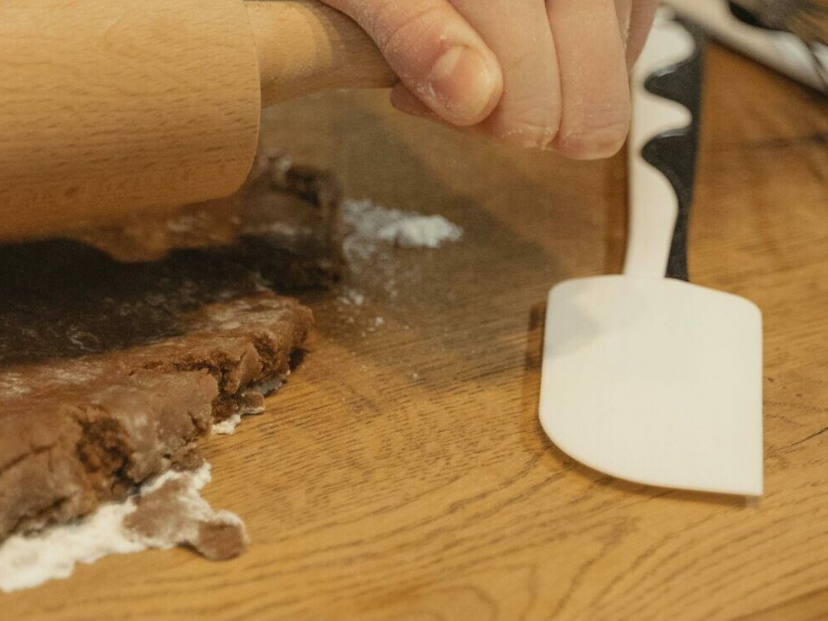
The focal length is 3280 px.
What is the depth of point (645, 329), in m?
0.732
